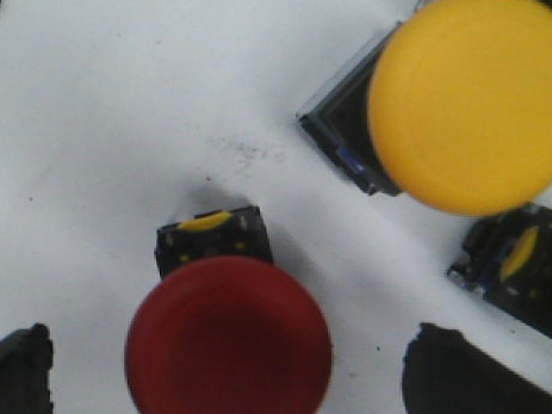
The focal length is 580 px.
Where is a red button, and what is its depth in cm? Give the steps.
Pixel: (229, 348)
Edge pixels: (125, 357), (330, 357)
Size in the image = 330 - 125 = 205 px
Actual size ≈ 3.7 cm
Depth = focal length * actual size / size in the image = 580 * 3.7 / 205 = 10.5 cm
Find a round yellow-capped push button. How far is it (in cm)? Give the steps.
Pixel: (482, 86)
Edge pixels: (411, 18), (547, 185)
Size in the image = sqrt((547 - 411)^2 + (185 - 18)^2) = 215 px
Actual size ≈ 3.8 cm
Depth = focal length * actual size / size in the image = 580 * 3.8 / 215 = 10.3 cm
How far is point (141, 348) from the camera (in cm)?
10.5
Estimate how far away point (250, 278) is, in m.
0.103
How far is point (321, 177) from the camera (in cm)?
17.7
